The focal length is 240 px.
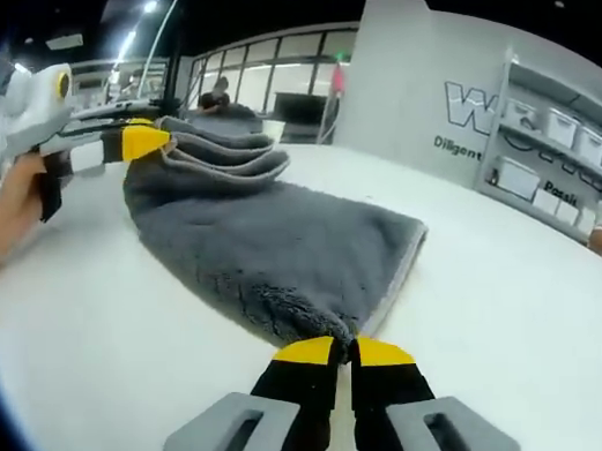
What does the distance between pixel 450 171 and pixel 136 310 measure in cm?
266.9

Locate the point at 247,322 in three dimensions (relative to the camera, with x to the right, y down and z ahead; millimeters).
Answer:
(-32, 56, 133)

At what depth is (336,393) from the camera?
0.098 meters

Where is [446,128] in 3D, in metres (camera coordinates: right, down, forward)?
(1.459, -1.017, 2.039)

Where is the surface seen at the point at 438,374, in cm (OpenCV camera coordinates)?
(7.9, 9.1, 10.9)

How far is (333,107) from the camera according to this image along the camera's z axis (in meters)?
2.481

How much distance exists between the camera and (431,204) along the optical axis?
441 mm

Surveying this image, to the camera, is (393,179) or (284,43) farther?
(284,43)

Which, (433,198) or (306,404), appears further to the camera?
(433,198)

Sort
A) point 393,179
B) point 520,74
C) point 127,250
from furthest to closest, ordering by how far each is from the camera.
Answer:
point 520,74 → point 393,179 → point 127,250

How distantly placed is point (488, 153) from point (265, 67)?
420.9cm

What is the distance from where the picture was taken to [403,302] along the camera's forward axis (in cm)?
17.1

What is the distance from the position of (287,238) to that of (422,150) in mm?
2582

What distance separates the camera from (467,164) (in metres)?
1.994

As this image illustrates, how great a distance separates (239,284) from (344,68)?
9.716ft

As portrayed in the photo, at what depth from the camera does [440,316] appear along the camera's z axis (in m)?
0.157

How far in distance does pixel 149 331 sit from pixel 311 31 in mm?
4543

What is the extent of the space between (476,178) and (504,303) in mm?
2433

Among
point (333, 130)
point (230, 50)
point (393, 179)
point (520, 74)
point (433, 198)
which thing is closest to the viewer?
point (433, 198)

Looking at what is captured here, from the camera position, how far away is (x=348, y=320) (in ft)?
0.394

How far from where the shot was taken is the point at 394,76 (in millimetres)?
2151

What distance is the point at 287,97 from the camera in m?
3.663

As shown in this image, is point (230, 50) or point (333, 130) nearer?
point (333, 130)
